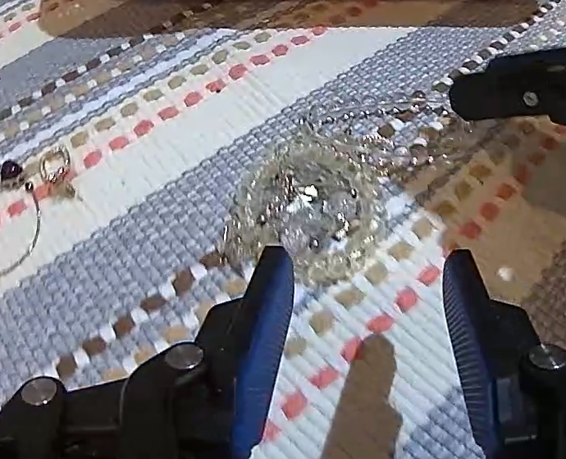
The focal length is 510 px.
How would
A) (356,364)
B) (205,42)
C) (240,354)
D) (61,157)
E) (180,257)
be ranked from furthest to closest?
(205,42) > (61,157) > (180,257) > (356,364) > (240,354)

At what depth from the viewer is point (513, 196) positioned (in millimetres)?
183

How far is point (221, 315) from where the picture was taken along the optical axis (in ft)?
0.338

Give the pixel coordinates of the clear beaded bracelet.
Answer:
(308,204)

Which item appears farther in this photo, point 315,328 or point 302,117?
point 302,117

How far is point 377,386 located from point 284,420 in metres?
0.030

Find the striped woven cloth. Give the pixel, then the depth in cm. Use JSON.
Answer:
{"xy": [130, 95], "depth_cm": 21.5}

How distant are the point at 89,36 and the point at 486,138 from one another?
203 millimetres

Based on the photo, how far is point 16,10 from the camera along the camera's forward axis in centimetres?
25.3

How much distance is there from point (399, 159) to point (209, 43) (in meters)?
0.109

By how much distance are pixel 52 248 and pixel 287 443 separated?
0.347 feet

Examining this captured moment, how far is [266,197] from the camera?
0.609 feet

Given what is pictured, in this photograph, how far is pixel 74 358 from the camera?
153 mm

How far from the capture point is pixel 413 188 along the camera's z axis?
187mm

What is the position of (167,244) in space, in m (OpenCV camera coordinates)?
(-0.041, 0.006, 0.176)

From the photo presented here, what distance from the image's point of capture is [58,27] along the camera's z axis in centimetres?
24.3

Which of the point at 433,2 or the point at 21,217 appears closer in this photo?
the point at 21,217

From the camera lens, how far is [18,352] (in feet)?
0.501

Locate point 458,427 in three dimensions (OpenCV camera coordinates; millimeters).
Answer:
(50, 63, 140)
